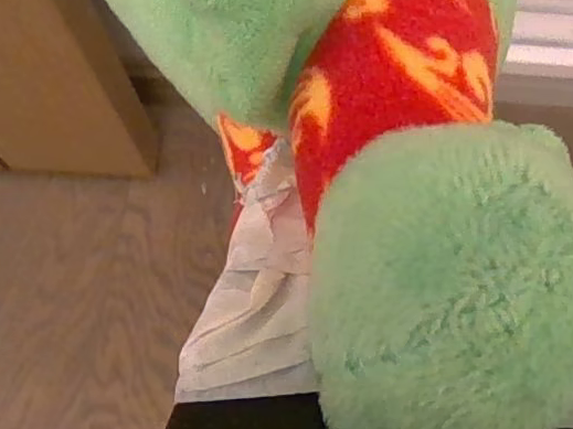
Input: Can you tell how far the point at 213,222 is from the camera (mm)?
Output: 771 millimeters
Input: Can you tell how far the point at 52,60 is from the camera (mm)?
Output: 552 millimeters
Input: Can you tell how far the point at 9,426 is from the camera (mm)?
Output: 711 millimeters
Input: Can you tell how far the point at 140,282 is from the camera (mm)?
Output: 753 millimeters
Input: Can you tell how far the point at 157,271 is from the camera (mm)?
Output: 756 millimeters
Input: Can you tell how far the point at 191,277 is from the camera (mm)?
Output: 752 millimeters
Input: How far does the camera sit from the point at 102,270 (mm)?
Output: 760 millimeters
